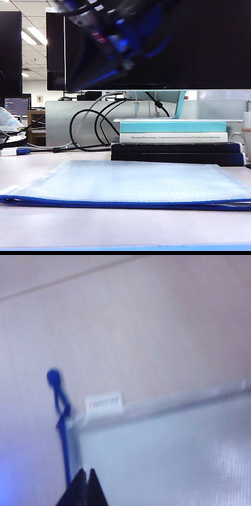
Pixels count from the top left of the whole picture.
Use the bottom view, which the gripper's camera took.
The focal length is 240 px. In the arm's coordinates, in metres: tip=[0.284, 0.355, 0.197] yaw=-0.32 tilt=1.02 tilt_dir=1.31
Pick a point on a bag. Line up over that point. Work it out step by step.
Bag: at (176, 454)
Going straight down, the gripper lands at: (118, 488)
Offset right in the image: about 0.059 m
Offset up in the image: about 0.032 m
Image right, in the arm's axes = (cos(yaw), sin(yaw)) = (cos(-0.32), sin(-0.32)) = (0.949, -0.315)
Image up, in the arm's axes = (-sin(yaw), cos(yaw)) = (0.315, 0.949)
Move = offset right * image right + offset up * image up = 0.059 * (0.949, -0.315) + 0.032 * (0.315, 0.949) = (0.066, 0.012) m
Goal = tip + move = (0.284, 0.355) + (0.066, 0.012) = (0.350, 0.367) m
Distance to move = sqrt(0.066^2 + 0.012^2) = 0.067 m
Lined up before moving (within 0.02 m)? 0.067 >= 0.02, so no
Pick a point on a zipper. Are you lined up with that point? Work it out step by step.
Zipper: at (66, 448)
Going straight down, the gripper lands at: (118, 488)
Offset right in the image: about -0.057 m
Offset up in the image: about 0.038 m
Image right, in the arm's axes = (cos(yaw), sin(yaw)) = (cos(-0.32), sin(-0.32)) = (0.949, -0.315)
Image up, in the arm's axes = (-sin(yaw), cos(yaw)) = (0.315, 0.949)
Move = offset right * image right + offset up * image up = -0.057 * (0.949, -0.315) + 0.038 * (0.315, 0.949) = (-0.042, 0.054) m
Goal = tip + move = (0.284, 0.355) + (-0.042, 0.054) = (0.242, 0.409) m
Distance to move = sqrt((-0.042)^2 + 0.054^2) = 0.068 m
Lined up (within 0.02 m)? 0.068 >= 0.02, so no
